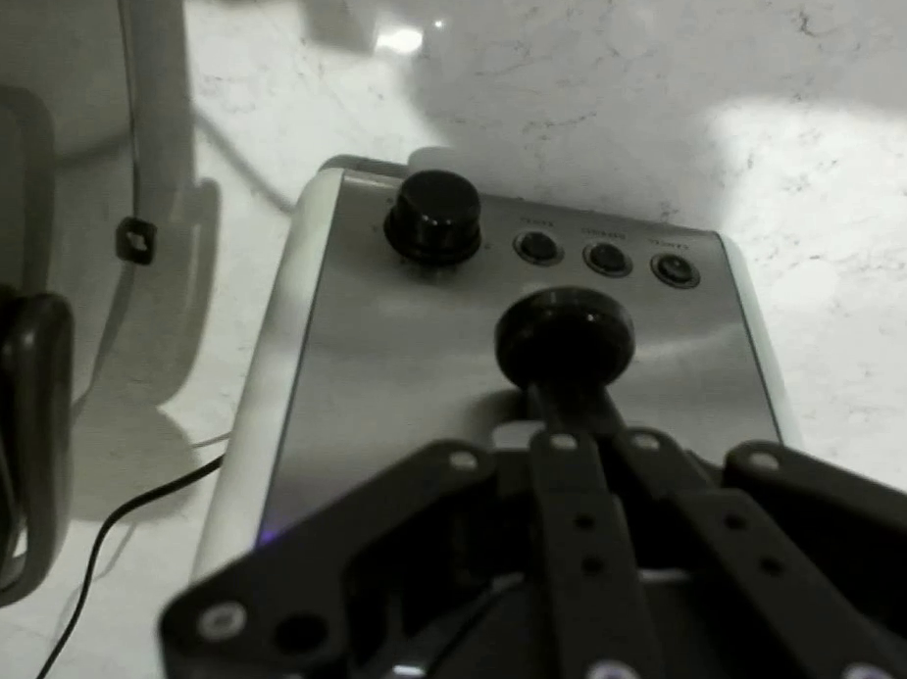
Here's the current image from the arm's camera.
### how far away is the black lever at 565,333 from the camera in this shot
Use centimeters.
That's 16.3 centimeters.

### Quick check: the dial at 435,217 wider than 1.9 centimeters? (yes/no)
yes

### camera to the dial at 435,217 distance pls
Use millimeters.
About 206 millimeters from the camera.

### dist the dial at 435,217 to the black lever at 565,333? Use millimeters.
It's about 62 millimeters.

